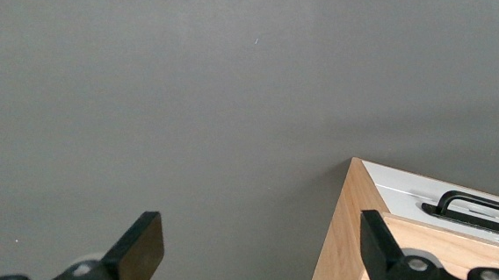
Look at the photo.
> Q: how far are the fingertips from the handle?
Approximately 34.8 cm.
